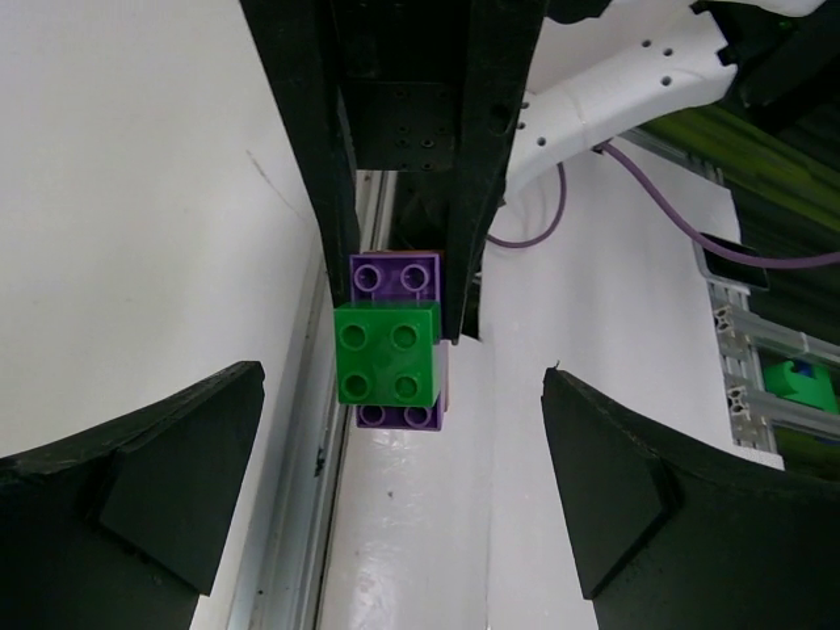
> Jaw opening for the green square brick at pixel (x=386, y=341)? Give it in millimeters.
I'd estimate 32mm.
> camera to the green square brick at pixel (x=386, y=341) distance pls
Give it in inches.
Roughly 6.5in from the viewpoint.
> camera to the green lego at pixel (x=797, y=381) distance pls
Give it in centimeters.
Roughly 75.3cm.
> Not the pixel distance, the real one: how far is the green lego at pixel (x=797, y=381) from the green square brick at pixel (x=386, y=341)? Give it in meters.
Approximately 0.822m.
